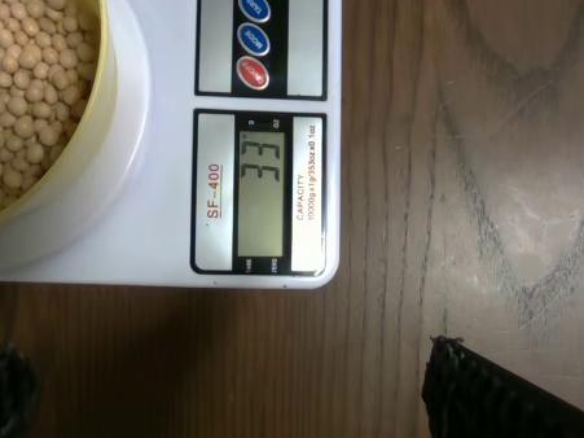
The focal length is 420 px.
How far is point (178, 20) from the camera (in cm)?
17.9
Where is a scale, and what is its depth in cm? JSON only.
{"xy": [200, 205], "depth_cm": 17.4}
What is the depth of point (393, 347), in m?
0.185
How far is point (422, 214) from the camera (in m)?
0.187
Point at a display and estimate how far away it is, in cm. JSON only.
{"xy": [260, 144], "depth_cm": 17.6}
